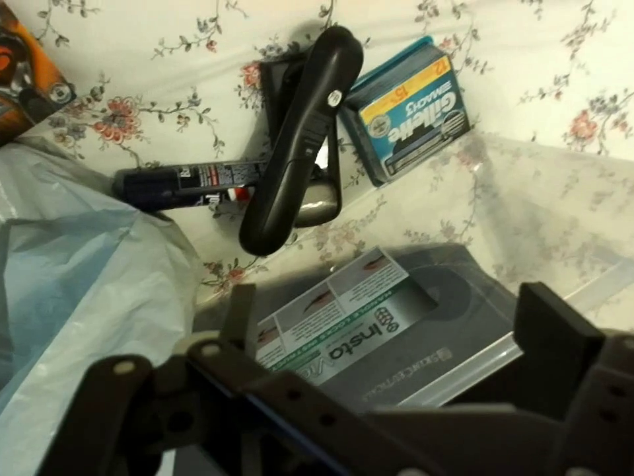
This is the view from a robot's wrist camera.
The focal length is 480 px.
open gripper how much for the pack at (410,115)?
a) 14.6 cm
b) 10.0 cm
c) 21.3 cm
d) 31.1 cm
b

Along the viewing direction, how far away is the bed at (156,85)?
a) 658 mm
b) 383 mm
b

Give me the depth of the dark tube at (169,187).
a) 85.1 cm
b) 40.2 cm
b

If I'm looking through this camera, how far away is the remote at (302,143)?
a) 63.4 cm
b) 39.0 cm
b

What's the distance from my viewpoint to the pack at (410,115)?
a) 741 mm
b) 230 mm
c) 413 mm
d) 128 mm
c

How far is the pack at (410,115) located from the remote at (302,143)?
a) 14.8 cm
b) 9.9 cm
b

